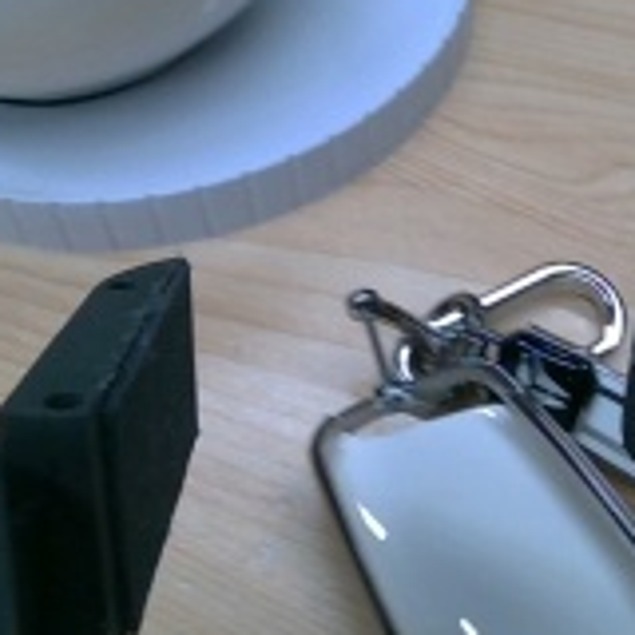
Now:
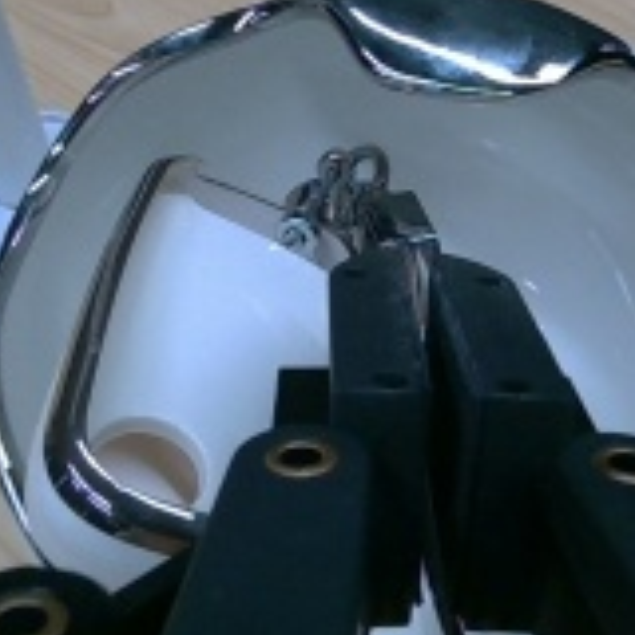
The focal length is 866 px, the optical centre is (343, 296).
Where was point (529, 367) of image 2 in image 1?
on the gripper
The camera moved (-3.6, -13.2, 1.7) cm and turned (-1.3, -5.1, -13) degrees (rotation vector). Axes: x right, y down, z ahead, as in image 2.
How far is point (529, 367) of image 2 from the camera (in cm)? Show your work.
Match in image 1: it moves with the camera, so can't triangulate
Estimated depth ≈ 8.3 cm
